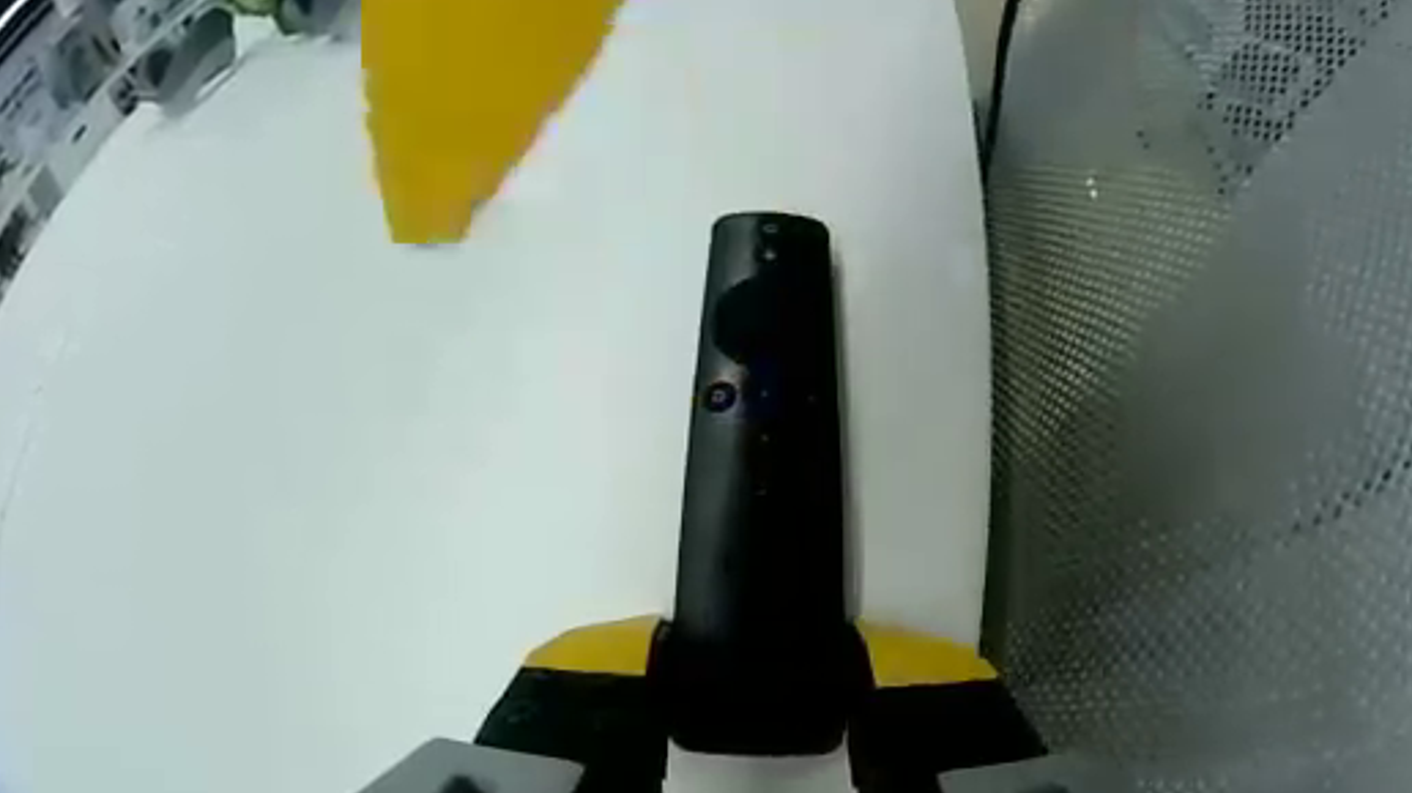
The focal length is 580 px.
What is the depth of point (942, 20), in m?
0.30
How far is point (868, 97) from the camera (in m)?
0.24
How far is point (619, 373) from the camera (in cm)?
16.3
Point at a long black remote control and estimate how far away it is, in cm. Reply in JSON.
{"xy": [762, 643], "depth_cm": 9.7}
